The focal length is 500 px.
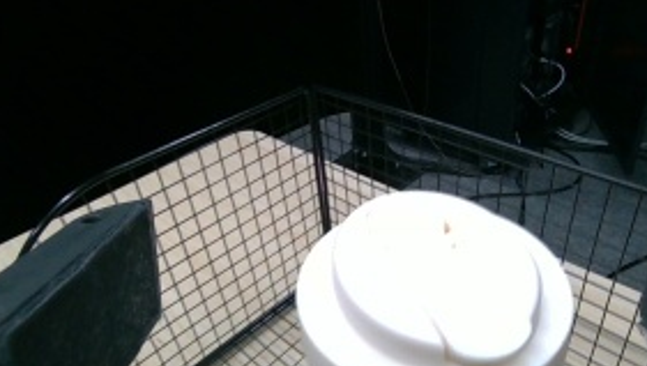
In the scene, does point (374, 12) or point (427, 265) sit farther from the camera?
point (374, 12)

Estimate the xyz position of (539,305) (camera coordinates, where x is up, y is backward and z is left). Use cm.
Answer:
(-3.5, -14.1, -6.3)

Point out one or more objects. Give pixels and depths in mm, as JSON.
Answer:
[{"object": "white lid", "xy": [436, 307], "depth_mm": 135}]

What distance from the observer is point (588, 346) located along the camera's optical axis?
330 mm

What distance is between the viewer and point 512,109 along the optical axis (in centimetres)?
159.4

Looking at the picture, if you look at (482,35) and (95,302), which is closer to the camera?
(95,302)

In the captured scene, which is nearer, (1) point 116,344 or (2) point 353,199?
(1) point 116,344

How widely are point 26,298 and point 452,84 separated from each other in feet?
5.49

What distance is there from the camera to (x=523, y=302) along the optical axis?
0.13 m

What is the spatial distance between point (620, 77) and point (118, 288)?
1768mm

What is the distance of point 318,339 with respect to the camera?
142 millimetres

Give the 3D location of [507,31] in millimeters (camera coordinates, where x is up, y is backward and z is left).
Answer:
(454, -1459, -551)

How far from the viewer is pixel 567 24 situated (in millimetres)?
1816

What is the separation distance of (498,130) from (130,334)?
5.570 feet

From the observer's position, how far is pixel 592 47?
1.71 metres

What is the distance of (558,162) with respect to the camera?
239mm

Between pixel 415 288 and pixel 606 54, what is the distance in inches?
70.48

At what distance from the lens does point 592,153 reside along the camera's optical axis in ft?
5.85
